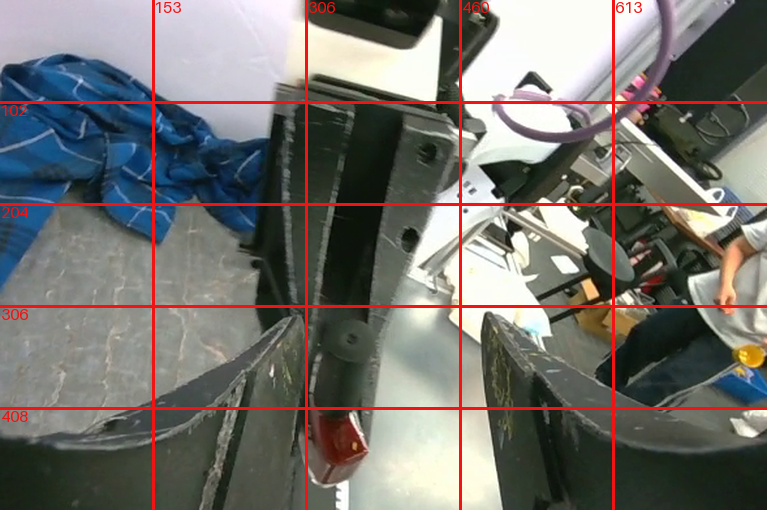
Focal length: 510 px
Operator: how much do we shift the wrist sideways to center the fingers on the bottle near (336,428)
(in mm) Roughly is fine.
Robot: Left by 18 millimetres.
